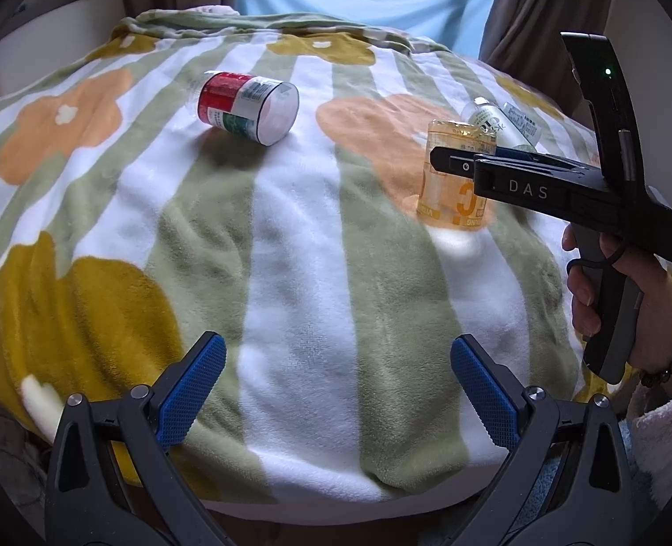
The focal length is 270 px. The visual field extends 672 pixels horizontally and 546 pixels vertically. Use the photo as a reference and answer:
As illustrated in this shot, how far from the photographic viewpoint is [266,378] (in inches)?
5.47

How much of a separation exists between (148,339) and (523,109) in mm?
735

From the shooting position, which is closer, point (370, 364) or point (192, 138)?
point (370, 364)

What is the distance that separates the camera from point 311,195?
0.202 m

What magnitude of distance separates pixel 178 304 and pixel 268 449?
0.099m

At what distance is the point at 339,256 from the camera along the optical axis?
0.588ft

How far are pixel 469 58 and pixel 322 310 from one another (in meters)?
1.097

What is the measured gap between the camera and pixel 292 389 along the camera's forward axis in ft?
0.454

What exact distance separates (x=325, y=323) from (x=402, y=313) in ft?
0.161

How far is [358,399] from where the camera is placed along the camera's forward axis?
0.462 ft

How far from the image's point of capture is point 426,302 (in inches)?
6.81

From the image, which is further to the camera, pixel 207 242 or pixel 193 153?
pixel 193 153

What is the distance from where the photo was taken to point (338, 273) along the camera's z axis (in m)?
0.173

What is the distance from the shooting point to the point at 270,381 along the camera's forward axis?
0.139 metres

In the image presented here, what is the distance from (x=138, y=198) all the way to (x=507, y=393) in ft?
0.839

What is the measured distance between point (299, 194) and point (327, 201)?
22 millimetres

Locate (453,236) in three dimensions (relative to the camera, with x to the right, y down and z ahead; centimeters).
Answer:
(9.6, -2.9, 20.9)

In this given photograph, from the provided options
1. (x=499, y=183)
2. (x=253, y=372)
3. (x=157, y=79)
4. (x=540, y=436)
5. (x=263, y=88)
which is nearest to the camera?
(x=540, y=436)

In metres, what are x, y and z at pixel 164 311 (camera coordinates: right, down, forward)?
(-0.101, 0.024, 0.136)

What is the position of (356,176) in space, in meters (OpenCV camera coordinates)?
(0.018, -0.083, 0.225)

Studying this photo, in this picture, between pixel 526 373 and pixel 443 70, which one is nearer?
pixel 526 373

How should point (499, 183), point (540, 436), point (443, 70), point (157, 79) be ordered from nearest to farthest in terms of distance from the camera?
point (540, 436)
point (499, 183)
point (157, 79)
point (443, 70)

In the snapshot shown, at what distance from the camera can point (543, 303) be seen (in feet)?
0.590
